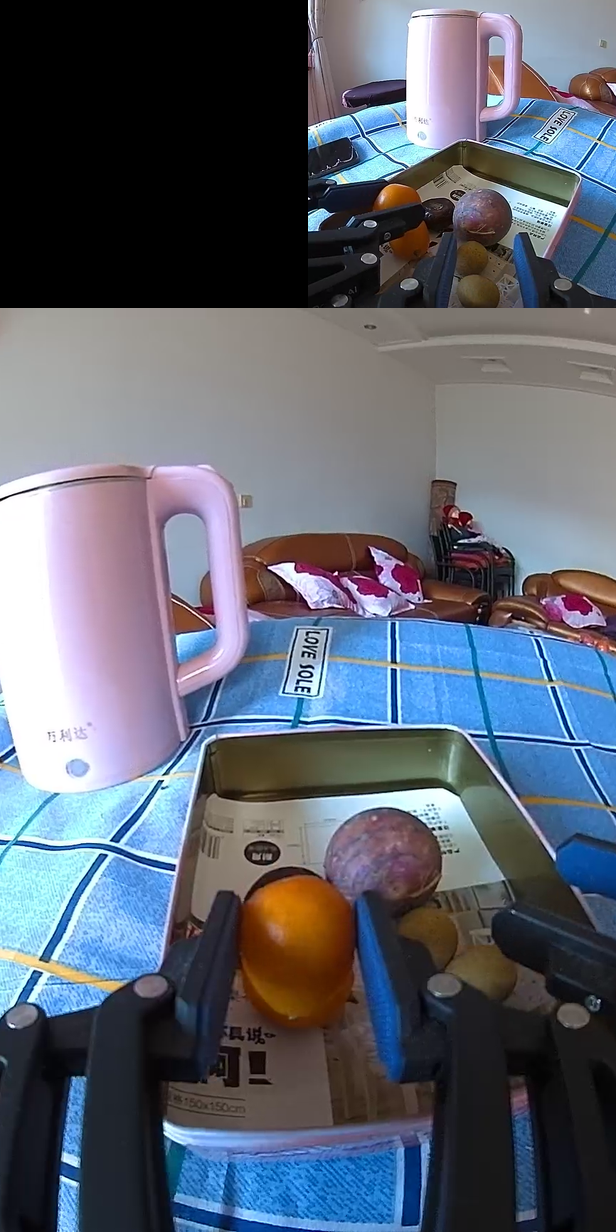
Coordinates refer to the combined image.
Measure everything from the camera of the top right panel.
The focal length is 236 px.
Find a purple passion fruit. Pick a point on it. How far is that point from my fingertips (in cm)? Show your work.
Where the fingertips would meet: at (485, 242), depth ≈ 12.9 cm
Purple passion fruit: at (482, 216), depth ≈ 17.5 cm
Ahead = object depth - fingertip depth = 17.5 - 12.9 = 4.6 cm
Right of the fingertips ≈ -0.2 cm
Down from the fingertips ≈ -0.8 cm
Distance = √(ahead² + right² + down²) = √(4.6² + (-0.2)² + (-0.8)²) = 4.7 cm
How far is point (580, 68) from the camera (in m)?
2.217
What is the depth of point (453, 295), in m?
0.156
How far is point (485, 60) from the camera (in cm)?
32.1
